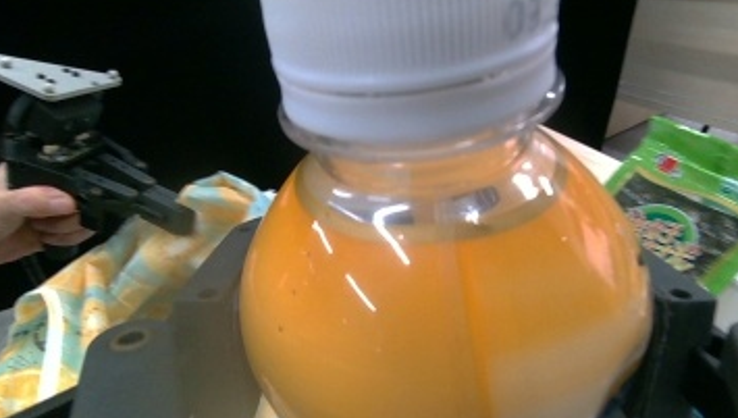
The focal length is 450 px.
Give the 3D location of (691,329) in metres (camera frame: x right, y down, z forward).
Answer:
(0.052, 0.020, 0.071)

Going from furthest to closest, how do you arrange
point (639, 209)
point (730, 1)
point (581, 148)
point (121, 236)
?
point (730, 1), point (581, 148), point (121, 236), point (639, 209)

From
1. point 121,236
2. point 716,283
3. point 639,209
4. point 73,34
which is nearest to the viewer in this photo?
point 716,283

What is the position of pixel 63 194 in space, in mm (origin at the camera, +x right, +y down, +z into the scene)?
(-210, -10, 315)

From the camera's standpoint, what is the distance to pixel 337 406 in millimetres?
62

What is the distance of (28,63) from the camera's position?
1.018ft

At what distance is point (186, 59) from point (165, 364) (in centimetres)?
124.0

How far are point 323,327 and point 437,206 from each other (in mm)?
22

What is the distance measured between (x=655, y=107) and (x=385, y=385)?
175.1 centimetres

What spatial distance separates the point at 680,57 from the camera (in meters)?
1.351

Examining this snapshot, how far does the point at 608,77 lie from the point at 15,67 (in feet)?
4.245

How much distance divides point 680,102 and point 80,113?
64.23 inches

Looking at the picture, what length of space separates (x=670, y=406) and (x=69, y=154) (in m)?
0.375

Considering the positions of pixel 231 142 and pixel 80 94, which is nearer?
pixel 80 94

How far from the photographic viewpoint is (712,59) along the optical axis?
1278 millimetres

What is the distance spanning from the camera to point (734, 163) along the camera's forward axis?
0.893 ft

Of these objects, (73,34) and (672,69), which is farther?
(672,69)

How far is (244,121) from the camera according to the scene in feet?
4.205

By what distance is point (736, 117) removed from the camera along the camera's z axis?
127.8 cm

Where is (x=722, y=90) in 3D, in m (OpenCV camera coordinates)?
(1.027, -0.344, 1.284)

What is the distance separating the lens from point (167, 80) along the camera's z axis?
1.152 m

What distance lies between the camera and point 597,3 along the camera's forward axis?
114.9 cm

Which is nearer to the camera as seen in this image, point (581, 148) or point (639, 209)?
point (639, 209)
